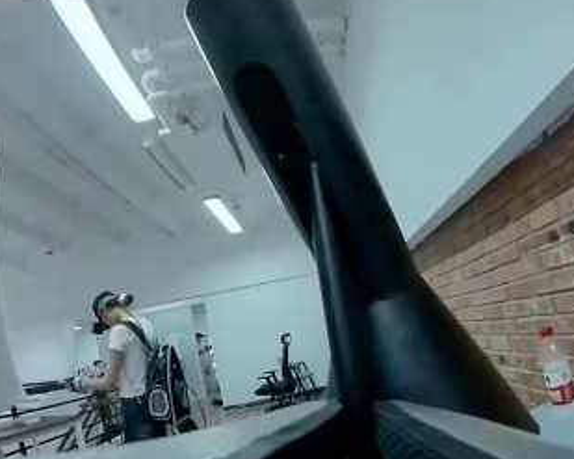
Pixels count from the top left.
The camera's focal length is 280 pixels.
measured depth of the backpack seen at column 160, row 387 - 1.38 metres
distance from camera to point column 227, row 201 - 3.59 metres
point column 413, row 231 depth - 1.10 metres
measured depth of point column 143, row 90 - 1.87 metres
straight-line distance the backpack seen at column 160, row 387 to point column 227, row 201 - 2.50 metres
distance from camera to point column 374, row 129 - 1.38 metres
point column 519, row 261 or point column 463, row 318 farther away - point column 463, row 318
